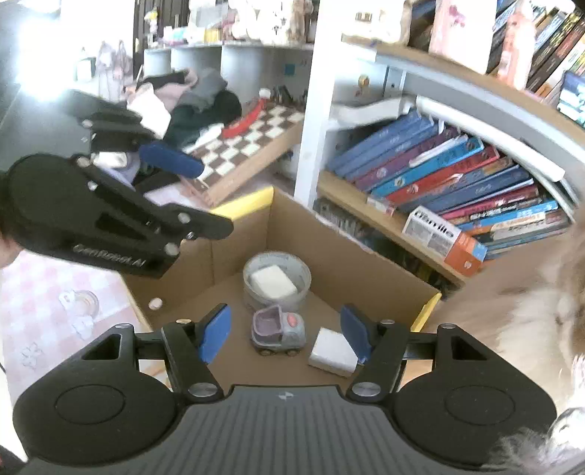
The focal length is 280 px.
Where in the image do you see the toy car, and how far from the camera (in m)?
(279, 332), 0.269 m

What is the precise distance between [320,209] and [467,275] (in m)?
0.32

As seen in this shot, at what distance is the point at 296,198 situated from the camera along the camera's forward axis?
0.55m

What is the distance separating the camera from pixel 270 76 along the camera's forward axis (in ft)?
2.58

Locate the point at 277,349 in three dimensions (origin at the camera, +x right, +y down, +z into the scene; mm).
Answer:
(-15, 120, 280)

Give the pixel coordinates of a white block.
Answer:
[272,281]

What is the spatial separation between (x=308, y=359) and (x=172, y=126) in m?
0.53

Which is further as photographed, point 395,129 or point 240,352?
point 395,129

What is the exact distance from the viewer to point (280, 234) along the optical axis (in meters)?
0.36

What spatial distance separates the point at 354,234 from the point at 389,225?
4.16 inches

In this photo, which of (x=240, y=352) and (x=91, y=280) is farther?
(x=91, y=280)

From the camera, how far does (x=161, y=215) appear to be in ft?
0.40

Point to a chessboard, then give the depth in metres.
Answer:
(252, 140), 0.514 metres

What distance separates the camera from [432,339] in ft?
0.26

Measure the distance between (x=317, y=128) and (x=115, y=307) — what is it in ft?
1.38

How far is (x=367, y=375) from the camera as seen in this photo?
61 mm

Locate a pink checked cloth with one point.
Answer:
(44, 292)

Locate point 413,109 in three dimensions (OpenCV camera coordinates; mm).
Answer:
(206, -218, 403)

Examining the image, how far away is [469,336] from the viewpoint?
2.91 inches

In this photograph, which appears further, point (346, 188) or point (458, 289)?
point (346, 188)

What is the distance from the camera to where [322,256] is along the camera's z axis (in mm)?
321
